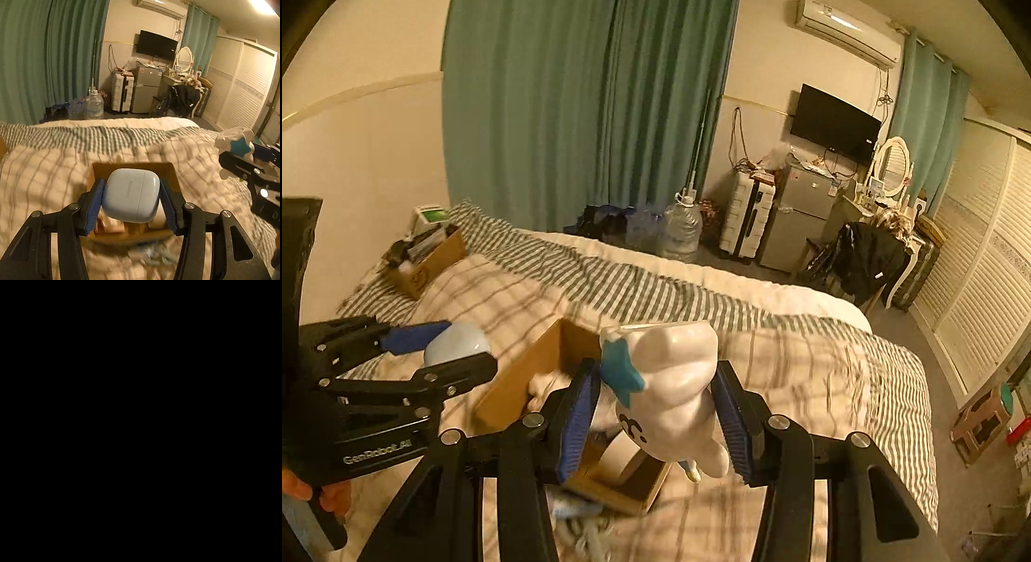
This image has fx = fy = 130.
Query: Tell me the distance from the viewpoint to point (219,180). Answer in a sentence.
Result: I'd say 0.40 metres.
Query: Tell me the distance from the viewpoint to the earbud case at (132,195). Answer in a sentence.
Result: I'd say 0.09 metres.
Query: Tell me the distance from the viewpoint to point (230,162). Answer in a sentence.
Result: I'd say 0.11 metres.
Query: Tell me the distance from the viewpoint to point (161,80). Answer in a sentence.
Result: I'd say 2.23 metres.
Query: Tell me the distance from the viewpoint to point (162,69). Answer in a sentence.
Result: I'd say 2.14 metres.
Query: Tell me the distance from the viewpoint to point (79,73). Answer in a sentence.
Result: I'd say 1.85 metres.
Query: I'd like to know how much farther point (150,146) is than point (124,197) from where the camera is. Answer in a sentence.
Result: The gap is 0.42 metres.
